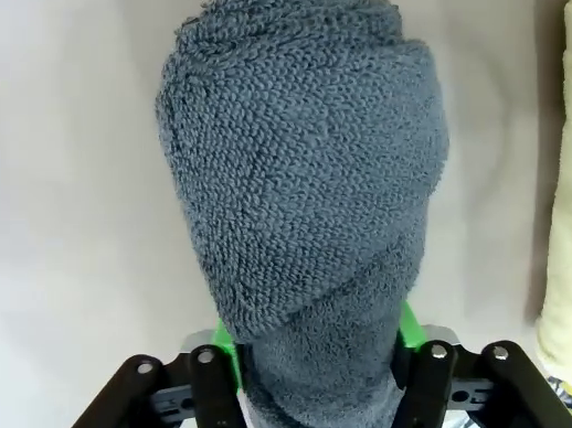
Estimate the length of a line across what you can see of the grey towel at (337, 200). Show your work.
True size ≈ 6.6 cm
Opposite edges: (191, 239), (442, 173)
Size in pixels = √((442 - 191)² + (239 - 173)²) = 260 px
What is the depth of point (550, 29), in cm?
15.1
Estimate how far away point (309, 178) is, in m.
0.09
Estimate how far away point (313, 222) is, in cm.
9.0
